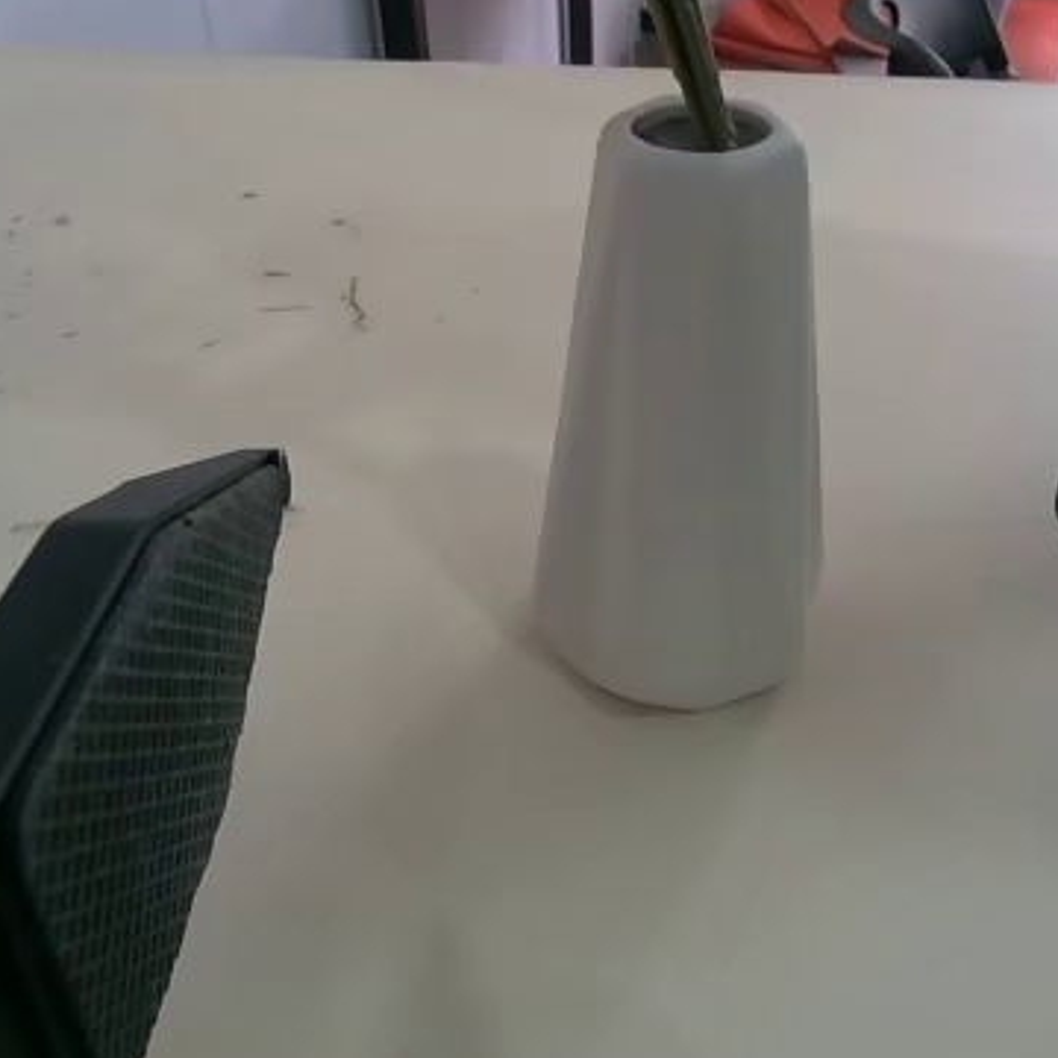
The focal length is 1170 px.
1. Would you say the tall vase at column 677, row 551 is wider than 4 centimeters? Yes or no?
yes
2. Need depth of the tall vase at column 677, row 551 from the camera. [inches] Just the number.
10
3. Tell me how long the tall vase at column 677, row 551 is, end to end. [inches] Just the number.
6
